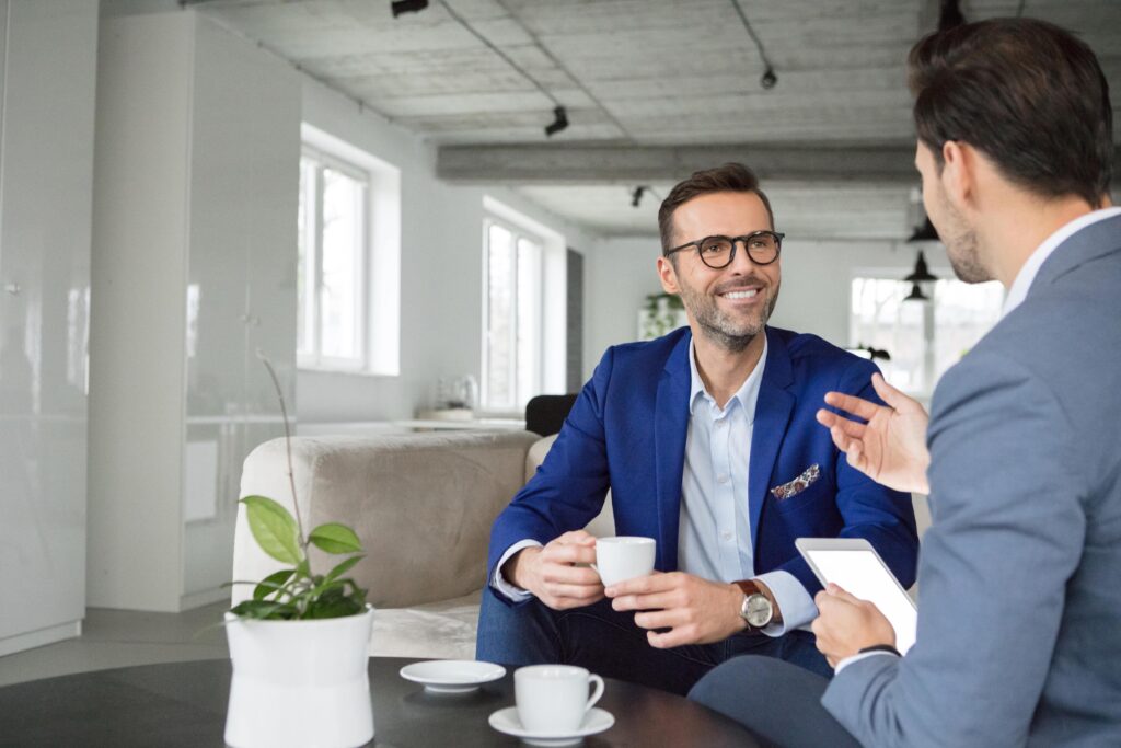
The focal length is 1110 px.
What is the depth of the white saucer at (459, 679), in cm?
127.3
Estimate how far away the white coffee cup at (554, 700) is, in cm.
105.9
